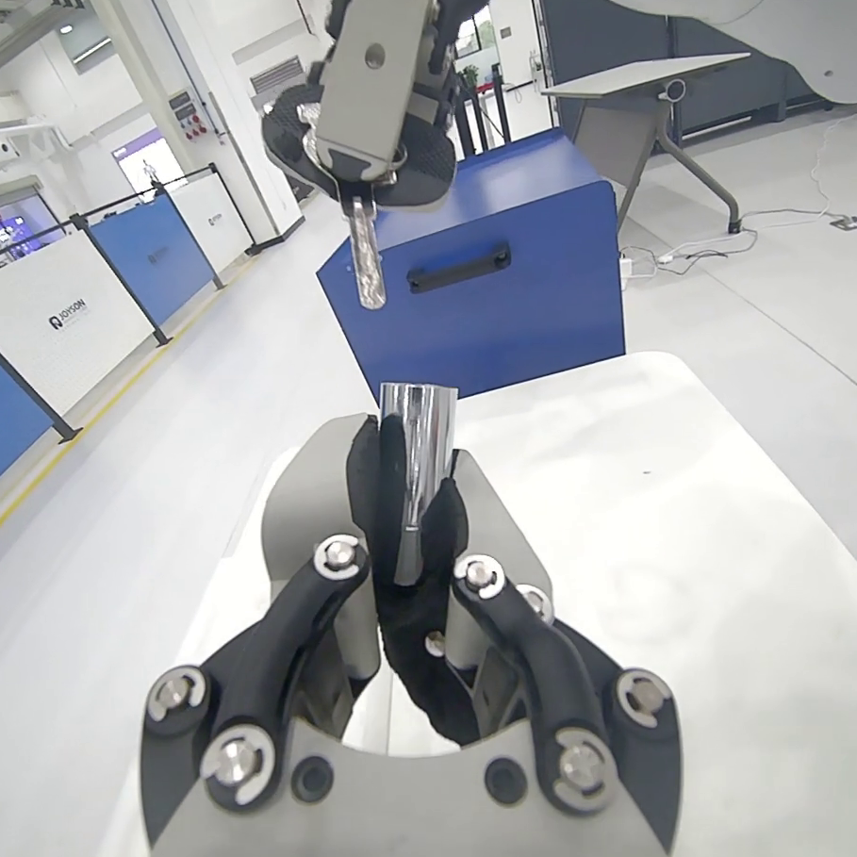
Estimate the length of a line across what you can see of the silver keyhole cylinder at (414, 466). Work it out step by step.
Physical size ≈ 5.0 cm
Edge pixels: (409, 584), (419, 383)
Size in the image = √((419 - 409)² + (584 - 383)²) = 201 px
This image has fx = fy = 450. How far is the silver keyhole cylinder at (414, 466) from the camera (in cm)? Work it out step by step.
Depth = focal length × physical size / size in the image = 450 × 5.0 / 201 = 11.2 cm
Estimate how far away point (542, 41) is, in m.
3.144
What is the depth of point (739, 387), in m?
1.361
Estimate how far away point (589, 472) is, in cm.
47.8
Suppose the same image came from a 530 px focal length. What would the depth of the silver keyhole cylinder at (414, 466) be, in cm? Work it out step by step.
Depth = focal length × physical size / size in the image = 530 × 5.0 / 201 = 13.2 cm
